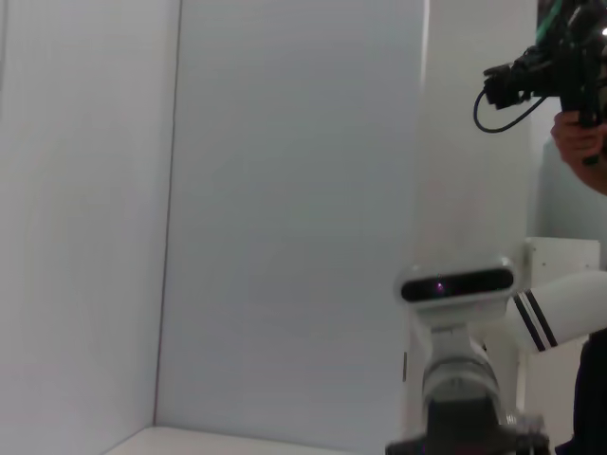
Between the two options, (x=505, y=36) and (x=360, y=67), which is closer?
(x=360, y=67)

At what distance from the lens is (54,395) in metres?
0.677

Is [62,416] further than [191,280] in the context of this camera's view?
No

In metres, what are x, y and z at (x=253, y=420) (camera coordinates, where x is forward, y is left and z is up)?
(0.884, 0.066, -0.290)

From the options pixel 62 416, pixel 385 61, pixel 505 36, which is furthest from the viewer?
pixel 505 36

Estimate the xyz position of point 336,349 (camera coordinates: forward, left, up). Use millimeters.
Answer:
(861, -58, -178)

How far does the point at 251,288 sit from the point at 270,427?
0.210m

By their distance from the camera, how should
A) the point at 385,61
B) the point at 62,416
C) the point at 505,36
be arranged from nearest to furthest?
the point at 62,416 → the point at 385,61 → the point at 505,36

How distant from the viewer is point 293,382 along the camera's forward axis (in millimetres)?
873

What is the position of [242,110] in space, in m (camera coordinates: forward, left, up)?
(0.909, 0.086, 0.188)

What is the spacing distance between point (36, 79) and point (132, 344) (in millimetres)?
394

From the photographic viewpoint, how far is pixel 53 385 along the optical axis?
674 mm

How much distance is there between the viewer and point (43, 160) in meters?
0.645

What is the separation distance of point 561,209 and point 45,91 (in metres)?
1.950

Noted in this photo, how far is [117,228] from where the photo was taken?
0.794 meters

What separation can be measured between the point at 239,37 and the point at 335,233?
1.136 ft

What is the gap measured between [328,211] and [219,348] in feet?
0.891

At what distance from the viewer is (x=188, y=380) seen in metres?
0.906

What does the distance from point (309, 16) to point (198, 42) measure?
0.181m

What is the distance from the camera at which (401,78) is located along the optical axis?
86.4cm

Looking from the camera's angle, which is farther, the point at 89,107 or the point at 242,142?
the point at 242,142

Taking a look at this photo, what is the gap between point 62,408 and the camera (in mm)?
692

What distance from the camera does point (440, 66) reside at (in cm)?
190.7
